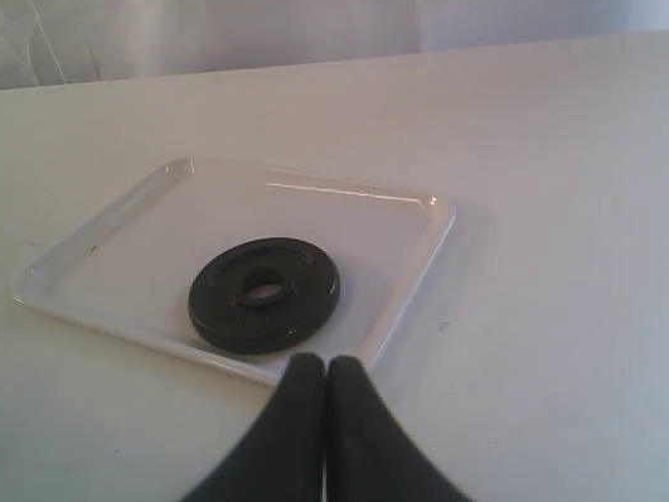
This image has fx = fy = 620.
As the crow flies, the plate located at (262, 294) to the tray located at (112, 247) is 0.13 meters.
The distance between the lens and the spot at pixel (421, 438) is 0.28 meters.
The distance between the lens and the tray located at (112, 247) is 0.44 meters.
